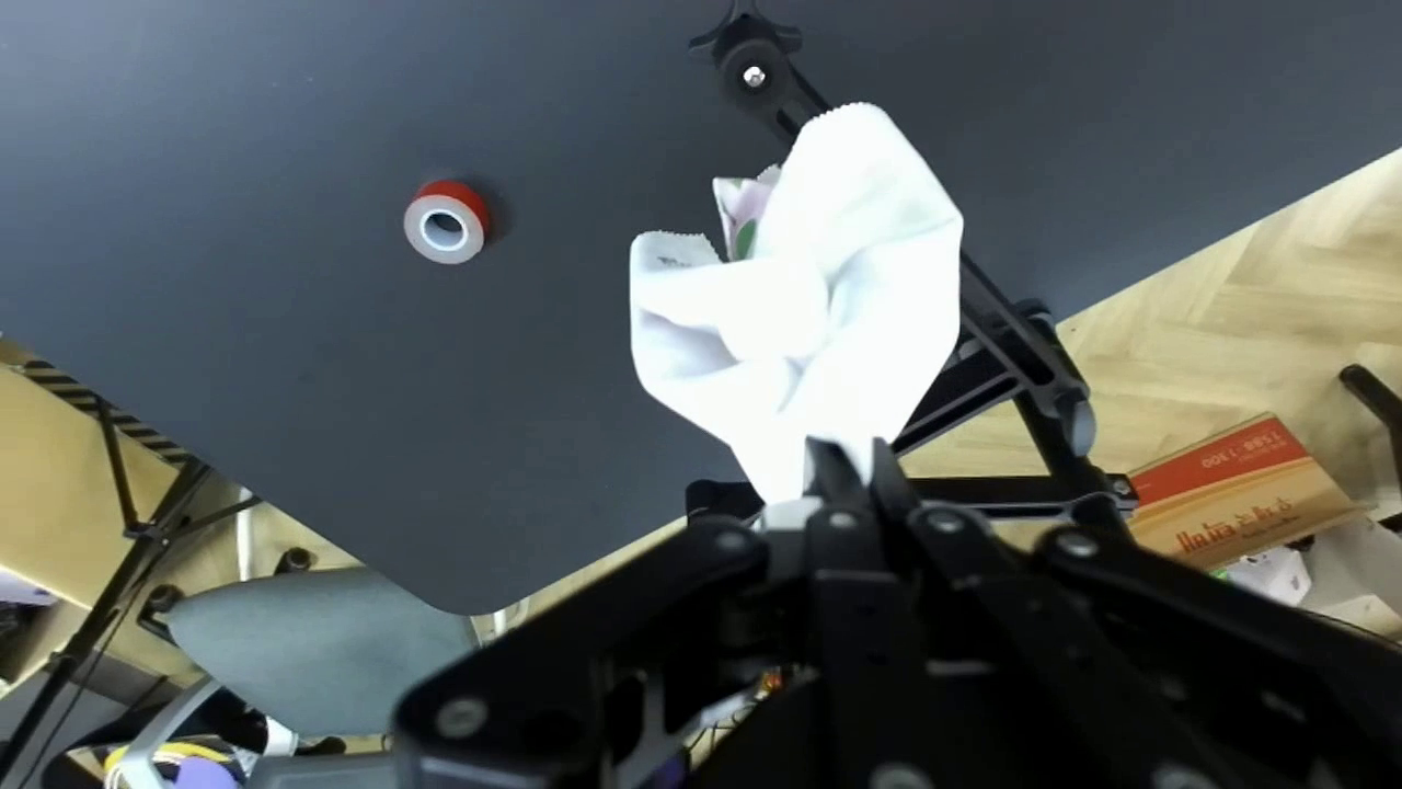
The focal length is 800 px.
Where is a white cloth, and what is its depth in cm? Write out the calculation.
Position in the image: (795, 338)
Opposite edges: (678, 412), (958, 209)
Apparent size = √((958 − 678)² + (412 − 209)²) = 346 px
Real size ≈ 9.4 cm
Depth = focal length × real size / apparent size = 800 × 9.4 / 346 = 21.7 cm
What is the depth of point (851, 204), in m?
0.219
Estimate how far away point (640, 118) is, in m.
0.527
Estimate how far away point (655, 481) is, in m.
0.746
